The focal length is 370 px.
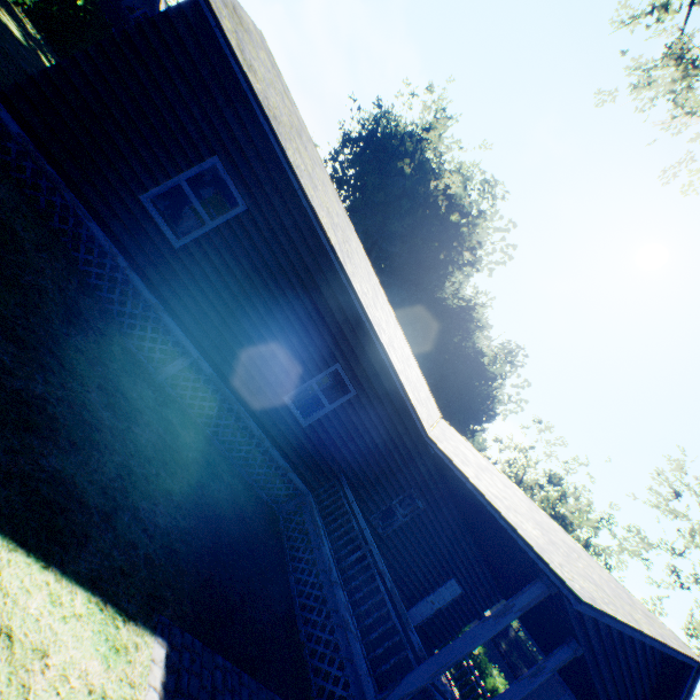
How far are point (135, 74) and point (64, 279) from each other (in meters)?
3.63

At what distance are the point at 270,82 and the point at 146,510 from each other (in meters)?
8.39

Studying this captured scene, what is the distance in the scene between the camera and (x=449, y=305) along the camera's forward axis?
146ft

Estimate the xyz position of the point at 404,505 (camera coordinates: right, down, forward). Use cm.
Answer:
(301, 858, 2030)

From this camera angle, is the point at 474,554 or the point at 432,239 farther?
the point at 432,239

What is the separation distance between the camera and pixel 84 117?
6056 millimetres

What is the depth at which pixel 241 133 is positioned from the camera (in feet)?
22.4

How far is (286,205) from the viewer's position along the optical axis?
7471 mm

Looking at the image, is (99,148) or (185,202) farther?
(185,202)

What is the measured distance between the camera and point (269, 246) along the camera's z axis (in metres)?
7.62

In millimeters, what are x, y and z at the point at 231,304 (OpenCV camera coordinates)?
(-2517, -965, 7776)

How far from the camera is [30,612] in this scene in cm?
303

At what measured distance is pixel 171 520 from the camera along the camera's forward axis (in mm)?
5509

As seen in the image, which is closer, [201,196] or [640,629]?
[640,629]

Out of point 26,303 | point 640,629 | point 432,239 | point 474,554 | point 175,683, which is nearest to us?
point 175,683

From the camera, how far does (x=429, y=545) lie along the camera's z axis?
1240 centimetres

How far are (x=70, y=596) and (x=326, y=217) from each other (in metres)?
6.72

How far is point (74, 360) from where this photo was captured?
5558 millimetres

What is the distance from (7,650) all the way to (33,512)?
3.85ft

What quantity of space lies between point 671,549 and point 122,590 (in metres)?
24.6

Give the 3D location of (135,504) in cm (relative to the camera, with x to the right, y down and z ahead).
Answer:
(-290, 209, 498)

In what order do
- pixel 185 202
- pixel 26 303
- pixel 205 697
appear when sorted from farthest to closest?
pixel 185 202
pixel 26 303
pixel 205 697

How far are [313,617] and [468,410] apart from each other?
38.2m
